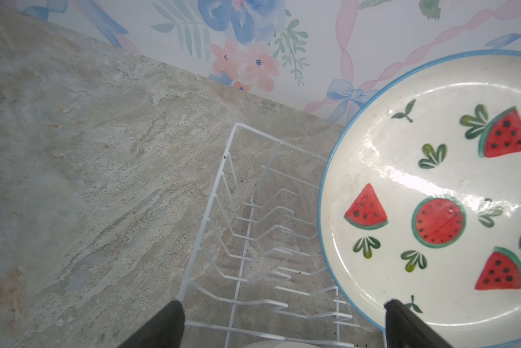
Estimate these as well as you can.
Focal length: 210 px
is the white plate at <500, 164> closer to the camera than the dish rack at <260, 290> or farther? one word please Closer.
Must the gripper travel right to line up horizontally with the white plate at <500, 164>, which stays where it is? Yes.
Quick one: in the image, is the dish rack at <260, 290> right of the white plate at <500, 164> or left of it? Left.
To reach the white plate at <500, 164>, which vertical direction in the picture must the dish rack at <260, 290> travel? Up.
